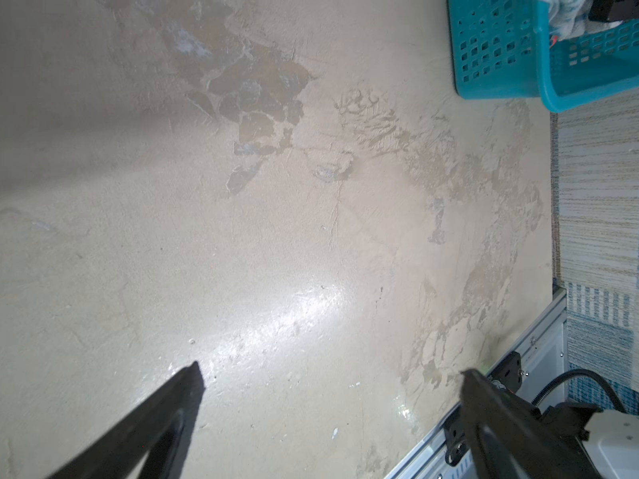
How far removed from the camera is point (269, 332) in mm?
240

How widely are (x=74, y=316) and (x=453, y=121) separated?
39.4cm

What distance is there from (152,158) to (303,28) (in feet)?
0.508

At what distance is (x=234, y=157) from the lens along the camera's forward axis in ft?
0.684

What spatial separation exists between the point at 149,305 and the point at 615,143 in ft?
2.198

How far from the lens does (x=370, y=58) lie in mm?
253

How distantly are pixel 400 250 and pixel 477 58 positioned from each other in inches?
8.20

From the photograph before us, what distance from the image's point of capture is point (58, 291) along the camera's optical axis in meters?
0.172

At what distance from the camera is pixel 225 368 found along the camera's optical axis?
22.6cm

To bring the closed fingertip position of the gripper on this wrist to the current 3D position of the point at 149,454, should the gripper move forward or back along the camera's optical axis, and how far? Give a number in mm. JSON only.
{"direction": "back", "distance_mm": 17}

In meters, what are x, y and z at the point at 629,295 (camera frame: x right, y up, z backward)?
(0.557, -0.094, -0.458)

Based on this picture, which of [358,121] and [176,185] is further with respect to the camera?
[358,121]

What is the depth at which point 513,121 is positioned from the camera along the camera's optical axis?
38.2cm

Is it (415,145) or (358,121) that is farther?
(415,145)

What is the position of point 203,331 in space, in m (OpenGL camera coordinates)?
(-0.089, -0.066, -0.214)

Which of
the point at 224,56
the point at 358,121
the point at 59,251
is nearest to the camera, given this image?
the point at 59,251

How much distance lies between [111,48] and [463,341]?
46.9 cm

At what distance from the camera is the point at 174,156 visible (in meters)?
0.190

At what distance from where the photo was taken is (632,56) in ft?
1.178

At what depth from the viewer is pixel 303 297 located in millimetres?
251

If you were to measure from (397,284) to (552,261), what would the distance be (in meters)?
0.453

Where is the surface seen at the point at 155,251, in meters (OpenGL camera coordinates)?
(-0.114, -0.007, -0.193)

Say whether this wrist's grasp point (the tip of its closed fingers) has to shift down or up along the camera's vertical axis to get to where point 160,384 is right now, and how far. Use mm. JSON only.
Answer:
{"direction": "down", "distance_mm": 51}

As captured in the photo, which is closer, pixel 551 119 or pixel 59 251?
pixel 59 251

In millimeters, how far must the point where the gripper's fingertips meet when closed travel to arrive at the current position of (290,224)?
156

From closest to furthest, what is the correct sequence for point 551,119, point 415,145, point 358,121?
point 358,121
point 415,145
point 551,119

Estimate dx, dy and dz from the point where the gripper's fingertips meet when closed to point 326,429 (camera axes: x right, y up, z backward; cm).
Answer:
(0.4, -13.5, -18.7)
